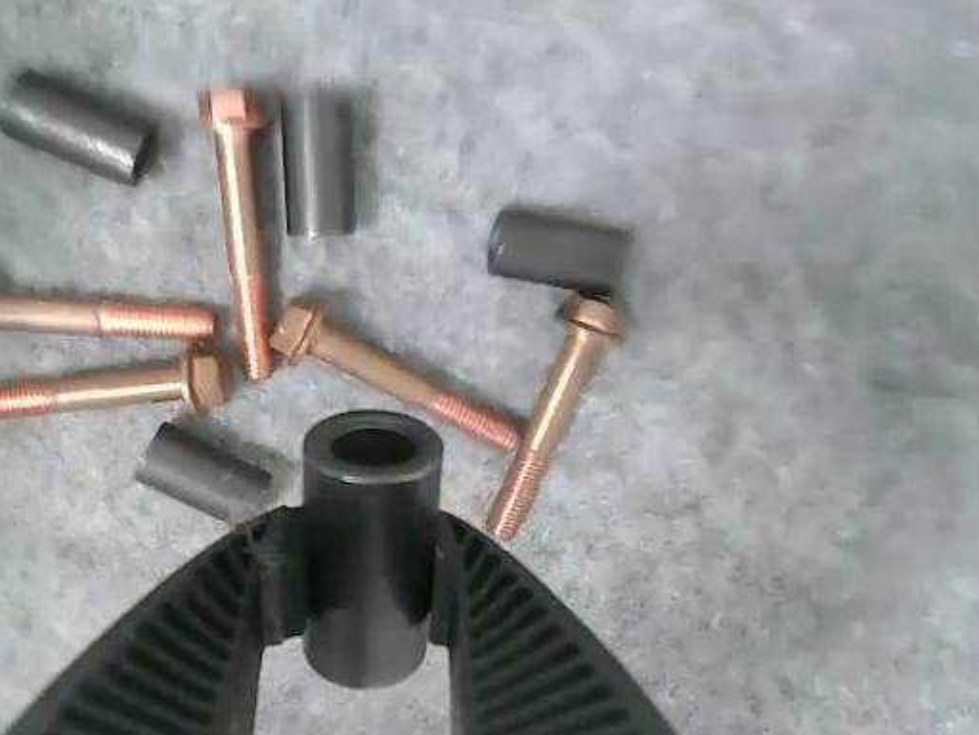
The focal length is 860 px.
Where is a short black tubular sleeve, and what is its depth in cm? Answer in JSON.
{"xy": [362, 500], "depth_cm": 11.6}
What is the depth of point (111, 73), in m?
0.222
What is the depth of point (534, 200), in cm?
23.5
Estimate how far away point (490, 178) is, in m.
0.234
